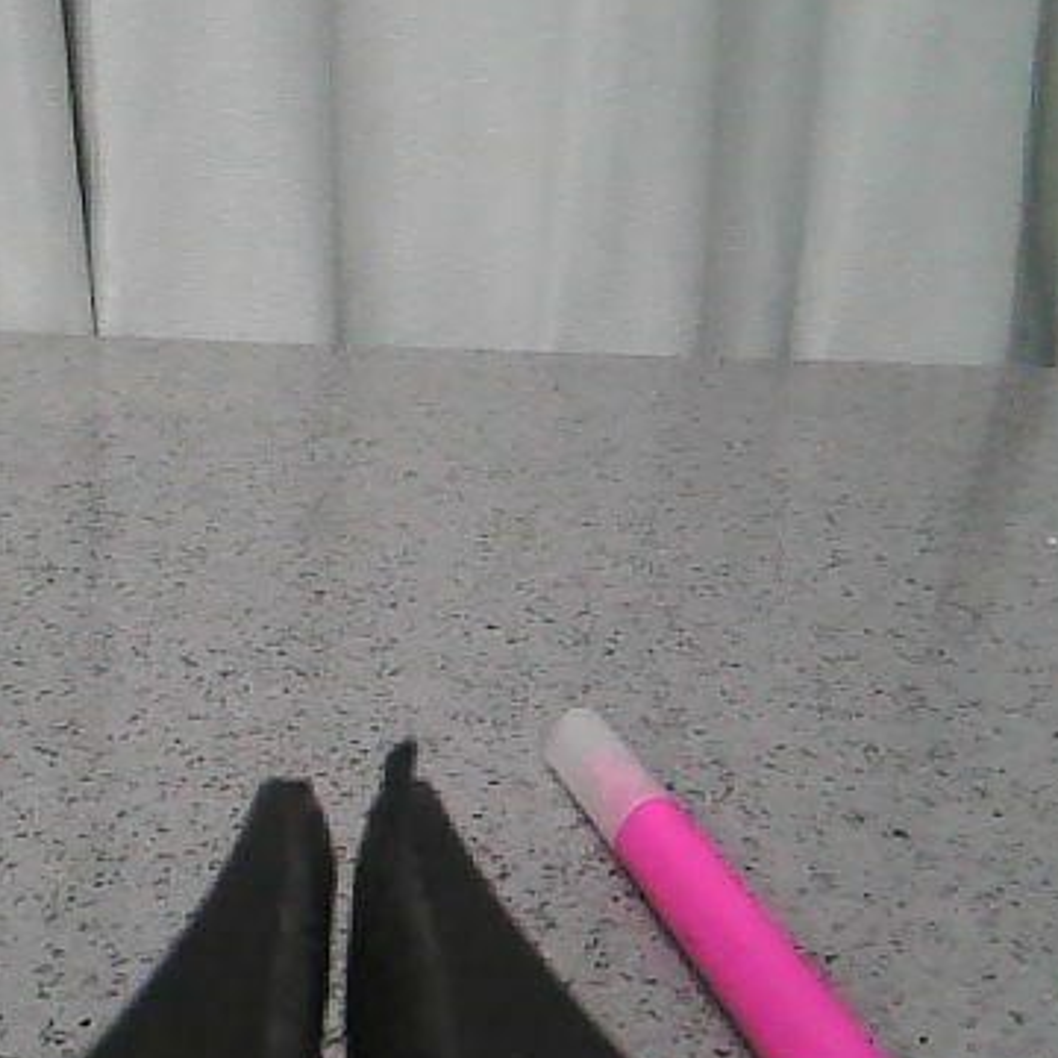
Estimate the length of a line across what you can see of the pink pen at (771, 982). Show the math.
Actual span ≈ 1.5 cm
Endpoints: (729, 1012), (804, 959)
Span in the image = √((804 - 729)² + (1012 - 959)²) = 92 px
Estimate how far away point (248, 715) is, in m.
0.340
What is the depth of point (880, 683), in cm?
36.1
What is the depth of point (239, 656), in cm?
36.6
